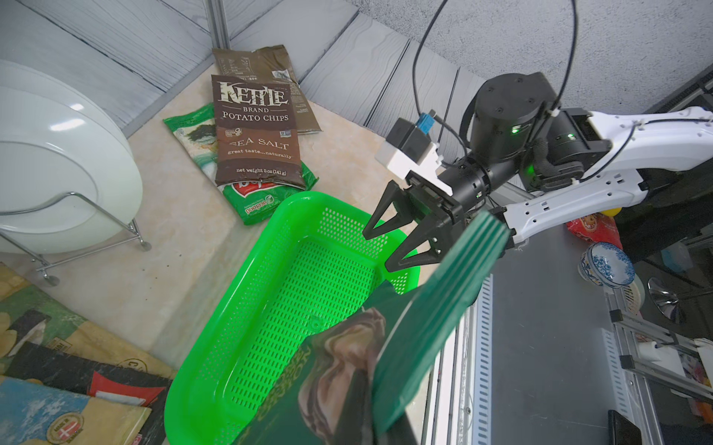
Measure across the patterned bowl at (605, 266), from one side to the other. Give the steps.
Real size: about 11.8 cm
Edges: (600, 285), (616, 246)
Size in the image = sqrt((616 - 600)^2 + (285 - 246)^2) = 42 px
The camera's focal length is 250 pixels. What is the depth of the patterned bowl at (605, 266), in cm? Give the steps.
Depth = focal length * real size / size in the image = 250 * 11.8 / 42 = 70.2 cm
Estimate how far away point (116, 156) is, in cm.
32.8
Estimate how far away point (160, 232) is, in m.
0.43
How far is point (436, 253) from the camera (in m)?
0.30
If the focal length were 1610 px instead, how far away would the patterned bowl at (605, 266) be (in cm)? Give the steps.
Depth = focal length * real size / size in the image = 1610 * 11.8 / 42 = 452.3 cm
